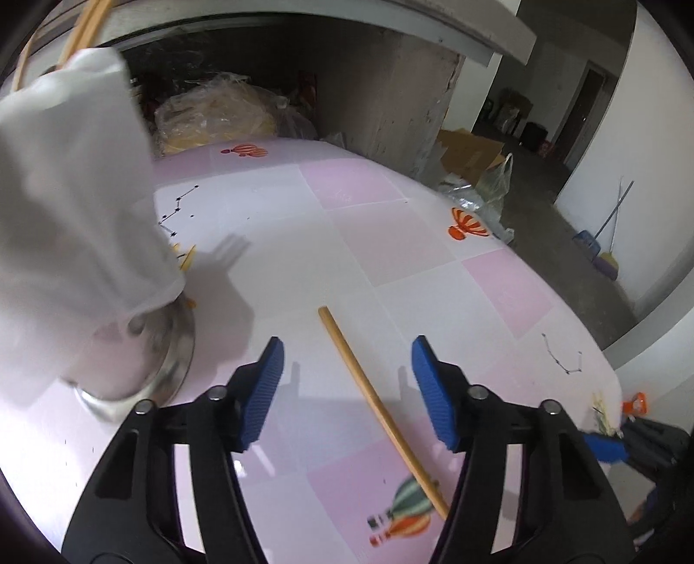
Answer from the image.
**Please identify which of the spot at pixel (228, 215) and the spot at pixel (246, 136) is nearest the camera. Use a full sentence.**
Of the spot at pixel (228, 215) and the spot at pixel (246, 136), the lower depth value goes to the spot at pixel (228, 215).

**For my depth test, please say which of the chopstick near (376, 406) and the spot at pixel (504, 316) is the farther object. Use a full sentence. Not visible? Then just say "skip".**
In this photo, of the chopstick near (376, 406) and the spot at pixel (504, 316), the more distant one is the spot at pixel (504, 316).

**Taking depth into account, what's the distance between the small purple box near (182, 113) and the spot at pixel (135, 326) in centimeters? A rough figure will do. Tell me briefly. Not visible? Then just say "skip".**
skip

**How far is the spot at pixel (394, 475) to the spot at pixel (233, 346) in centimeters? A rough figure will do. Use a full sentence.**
Between the spot at pixel (394, 475) and the spot at pixel (233, 346), the distance is 13 centimeters.

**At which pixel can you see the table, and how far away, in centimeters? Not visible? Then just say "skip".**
(391, 243), 24 centimeters

